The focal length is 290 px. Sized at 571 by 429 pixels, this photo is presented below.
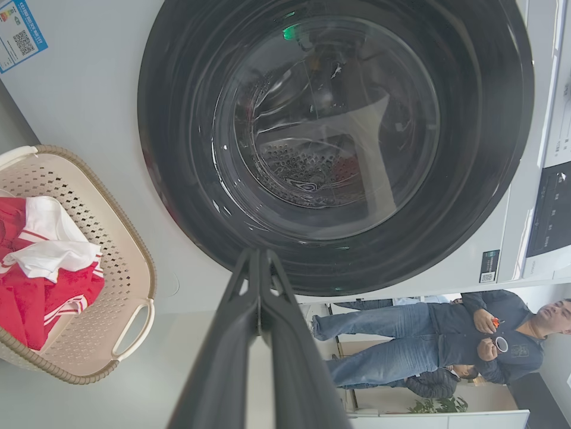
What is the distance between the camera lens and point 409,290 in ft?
1.365

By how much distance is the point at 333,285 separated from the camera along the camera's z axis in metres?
0.393

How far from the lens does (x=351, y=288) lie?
392 millimetres

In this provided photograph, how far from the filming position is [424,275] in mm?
400

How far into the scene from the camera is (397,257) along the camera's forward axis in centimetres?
38.1

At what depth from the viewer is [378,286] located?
387 millimetres
